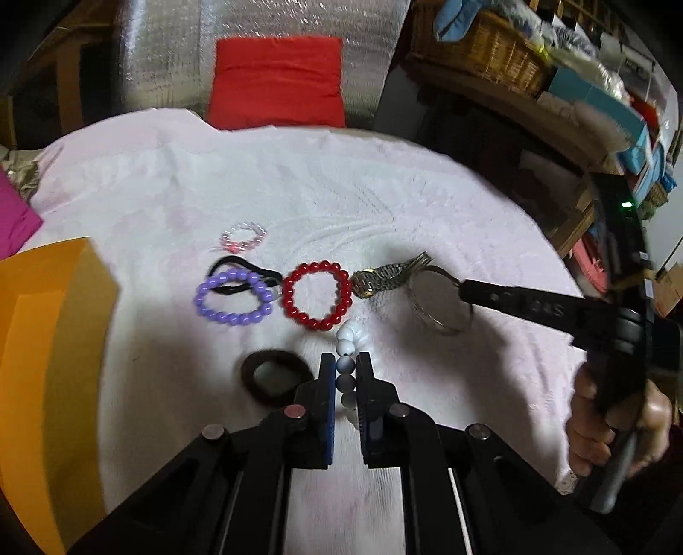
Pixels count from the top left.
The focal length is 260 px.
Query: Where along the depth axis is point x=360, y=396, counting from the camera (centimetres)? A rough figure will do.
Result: 9
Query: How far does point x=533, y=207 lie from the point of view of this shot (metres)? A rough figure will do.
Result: 0.63
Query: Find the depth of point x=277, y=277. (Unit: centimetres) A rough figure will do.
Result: 21
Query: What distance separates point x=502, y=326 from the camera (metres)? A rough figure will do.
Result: 0.24
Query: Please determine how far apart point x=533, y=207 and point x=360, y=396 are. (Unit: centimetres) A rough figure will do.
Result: 86
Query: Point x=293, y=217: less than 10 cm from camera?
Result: no
